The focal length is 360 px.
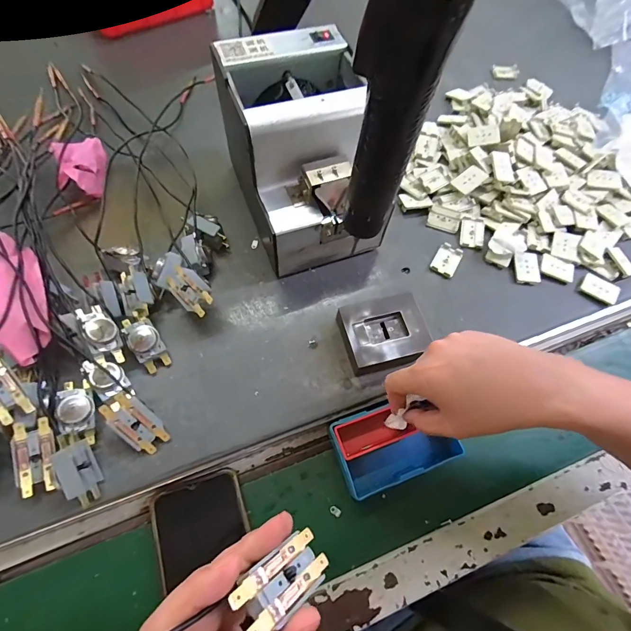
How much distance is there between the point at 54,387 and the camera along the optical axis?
318 millimetres

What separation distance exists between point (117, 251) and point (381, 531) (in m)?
0.378

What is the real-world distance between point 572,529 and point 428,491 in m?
0.593

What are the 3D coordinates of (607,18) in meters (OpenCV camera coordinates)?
(0.470, -0.478, 0.581)

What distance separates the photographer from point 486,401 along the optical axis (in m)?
0.249

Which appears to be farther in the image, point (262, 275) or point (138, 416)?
point (262, 275)

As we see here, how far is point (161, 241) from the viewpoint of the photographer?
1.355ft

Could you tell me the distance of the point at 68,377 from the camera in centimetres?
33.1

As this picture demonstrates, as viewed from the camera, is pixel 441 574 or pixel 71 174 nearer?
pixel 441 574

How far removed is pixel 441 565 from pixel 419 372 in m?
0.190

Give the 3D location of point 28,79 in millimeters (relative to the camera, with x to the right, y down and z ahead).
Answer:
(-436, -358, 548)

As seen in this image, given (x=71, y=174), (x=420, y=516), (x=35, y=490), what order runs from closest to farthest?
(x=35, y=490) < (x=420, y=516) < (x=71, y=174)

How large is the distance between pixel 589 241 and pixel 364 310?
29.0 cm

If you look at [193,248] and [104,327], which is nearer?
[104,327]

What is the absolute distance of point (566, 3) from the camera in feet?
1.970

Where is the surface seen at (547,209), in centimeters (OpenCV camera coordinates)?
(28.2, -12.9, 44.0)

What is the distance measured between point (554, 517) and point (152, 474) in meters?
0.374

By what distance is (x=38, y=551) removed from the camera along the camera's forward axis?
1.018 feet

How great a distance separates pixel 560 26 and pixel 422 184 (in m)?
0.456

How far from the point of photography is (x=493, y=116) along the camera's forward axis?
0.488 metres

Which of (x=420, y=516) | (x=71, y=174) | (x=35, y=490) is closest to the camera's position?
(x=35, y=490)

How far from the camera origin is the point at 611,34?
1.915ft

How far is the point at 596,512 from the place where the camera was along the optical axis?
65.2 centimetres
